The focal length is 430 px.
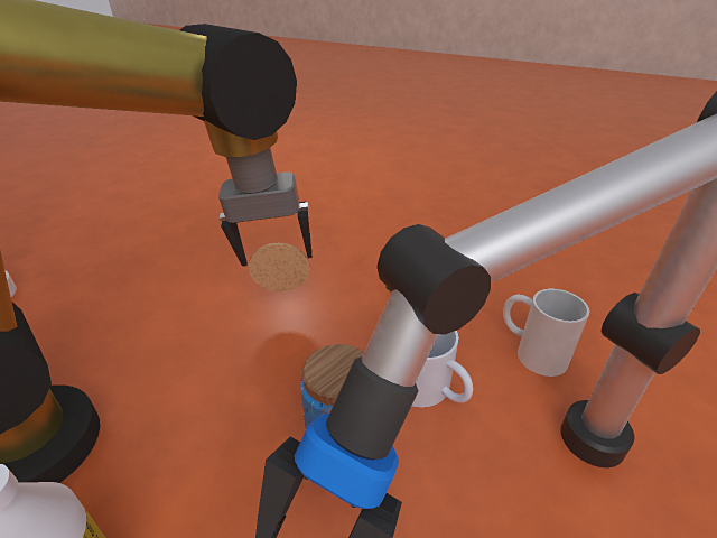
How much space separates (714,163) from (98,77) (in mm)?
454

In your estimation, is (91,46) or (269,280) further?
(269,280)

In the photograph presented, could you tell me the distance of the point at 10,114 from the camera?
1.586 meters

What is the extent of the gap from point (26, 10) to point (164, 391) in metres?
0.420

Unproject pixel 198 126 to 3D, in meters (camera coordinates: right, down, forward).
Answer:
(-0.544, -0.486, 1.477)

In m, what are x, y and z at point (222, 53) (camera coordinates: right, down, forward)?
(-0.124, -0.197, 0.397)

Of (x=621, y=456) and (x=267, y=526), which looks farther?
(x=621, y=456)

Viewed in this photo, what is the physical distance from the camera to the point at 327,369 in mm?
426

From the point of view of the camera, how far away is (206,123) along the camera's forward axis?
1.546ft

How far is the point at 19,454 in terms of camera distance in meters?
0.439

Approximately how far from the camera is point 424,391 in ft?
1.705

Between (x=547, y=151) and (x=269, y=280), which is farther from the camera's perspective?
(x=547, y=151)

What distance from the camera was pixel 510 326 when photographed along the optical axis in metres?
0.615

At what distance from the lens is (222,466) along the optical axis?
1.550ft

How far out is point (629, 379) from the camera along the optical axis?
1.352 ft

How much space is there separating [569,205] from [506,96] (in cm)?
174.6

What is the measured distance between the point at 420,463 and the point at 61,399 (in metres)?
0.419
